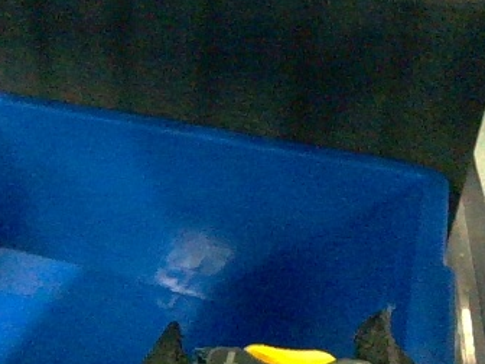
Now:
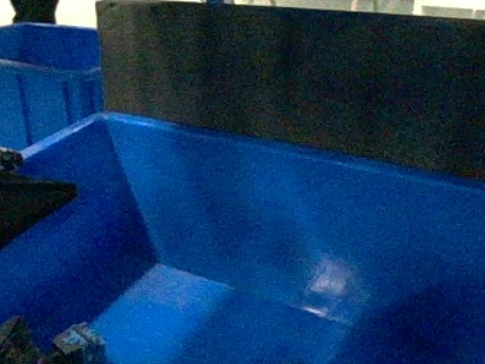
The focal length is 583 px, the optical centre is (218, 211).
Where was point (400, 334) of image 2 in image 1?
[252, 303]
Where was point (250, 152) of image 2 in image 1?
[88, 123]
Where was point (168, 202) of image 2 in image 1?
[5, 181]
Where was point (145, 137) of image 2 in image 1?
out of view
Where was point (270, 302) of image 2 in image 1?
[122, 280]
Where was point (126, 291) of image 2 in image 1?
out of view
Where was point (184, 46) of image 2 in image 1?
[7, 7]
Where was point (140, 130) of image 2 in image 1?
out of view
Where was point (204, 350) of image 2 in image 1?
[50, 337]
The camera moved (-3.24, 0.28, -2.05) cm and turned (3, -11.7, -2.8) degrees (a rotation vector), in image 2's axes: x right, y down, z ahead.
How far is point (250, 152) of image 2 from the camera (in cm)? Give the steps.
In image 1: (88, 123)
Lens distortion: small
With the camera's turn undone = (88, 123) rotated by (-3, 11.7, 2.8) degrees = (213, 153)
Shift in x = 213 - 250 = -37 px
Pixels from centre = 213 - 218 = -5 px
Depth = (focal length * move right - pixels from centre * move ahead) / shift = (583 * (-3.24) - (-5) * (-2.05)) / (-37) = (-1888.92 - 10.25) / (-37) = -1899.17 / (-37) = 51.3 cm
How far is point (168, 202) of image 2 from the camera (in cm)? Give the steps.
In image 1: (5, 181)
Lens distortion: small
With the camera's turn undone = (5, 181) rotated by (-3, 11.7, 2.8) degrees = (133, 205)
Shift in x = 133 - 168 = -35 px
Pixels from centre = 133 - 218 = -85 px
Depth = (focal length * move right - pixels from centre * move ahead) / shift = (583 * (-3.24) - (-85) * (-2.05)) / (-35) = (-1888.92 - 174.25) / (-35) = -2063.17 / (-35) = 58.9 cm
